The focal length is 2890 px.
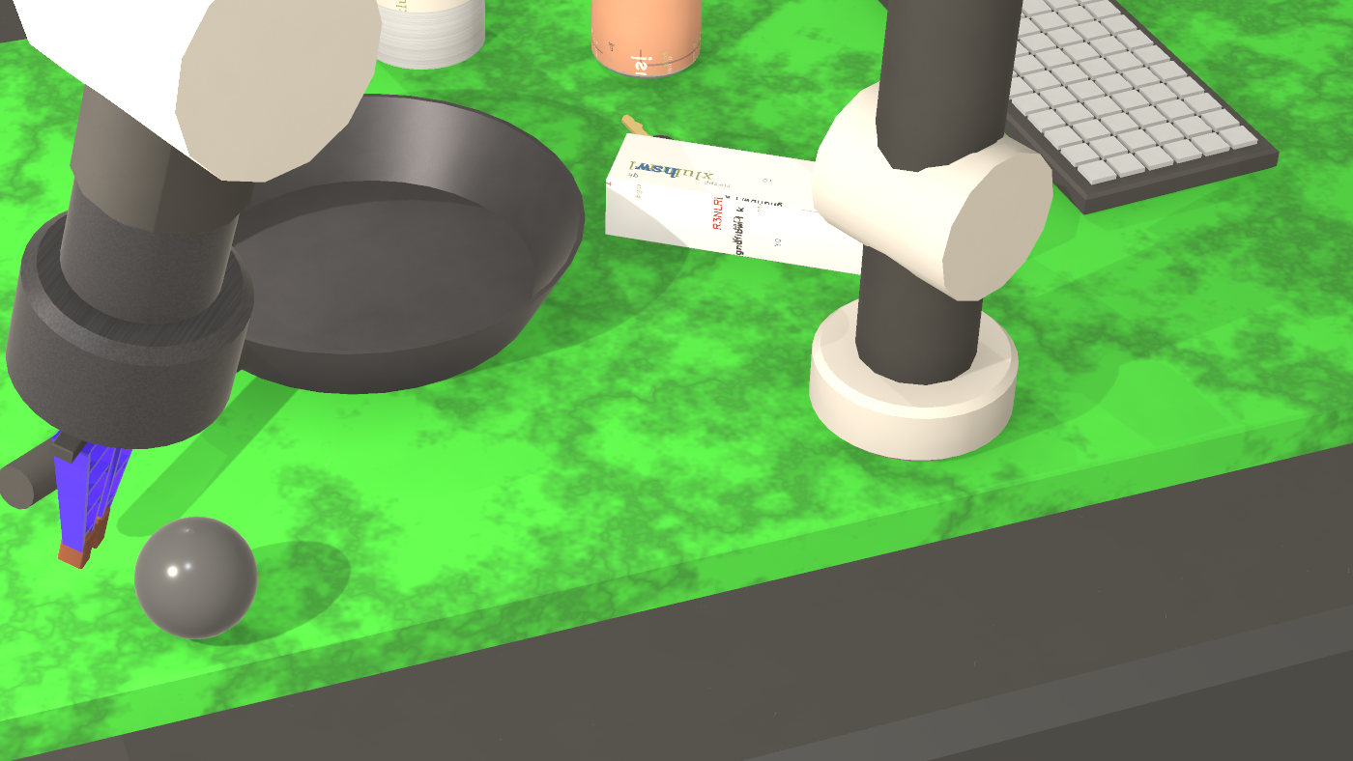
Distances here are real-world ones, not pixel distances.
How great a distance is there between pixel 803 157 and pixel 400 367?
0.321 metres

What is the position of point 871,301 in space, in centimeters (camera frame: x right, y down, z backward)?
(9.7, -3.9, -144.2)

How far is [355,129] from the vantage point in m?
1.633

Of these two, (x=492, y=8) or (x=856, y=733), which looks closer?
(x=856, y=733)

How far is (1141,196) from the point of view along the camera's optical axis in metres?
1.645

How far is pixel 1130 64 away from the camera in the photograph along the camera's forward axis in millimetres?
1732

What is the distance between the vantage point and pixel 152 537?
132.9 centimetres

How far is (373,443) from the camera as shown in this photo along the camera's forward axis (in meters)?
1.462

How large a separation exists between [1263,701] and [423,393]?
0.609 metres

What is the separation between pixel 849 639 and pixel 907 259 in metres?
0.877

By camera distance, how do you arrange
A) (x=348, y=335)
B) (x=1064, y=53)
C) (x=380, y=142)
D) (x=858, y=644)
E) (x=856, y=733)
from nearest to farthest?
(x=856, y=733), (x=348, y=335), (x=380, y=142), (x=1064, y=53), (x=858, y=644)

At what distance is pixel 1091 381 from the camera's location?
1.518 metres

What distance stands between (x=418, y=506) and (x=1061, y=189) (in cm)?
44.8

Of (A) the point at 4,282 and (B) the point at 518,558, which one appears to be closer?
(B) the point at 518,558

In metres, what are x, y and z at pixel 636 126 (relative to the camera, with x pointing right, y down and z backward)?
(-0.023, -0.148, -1.691)

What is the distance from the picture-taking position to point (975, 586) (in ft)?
7.492

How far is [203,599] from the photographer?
131.2 cm
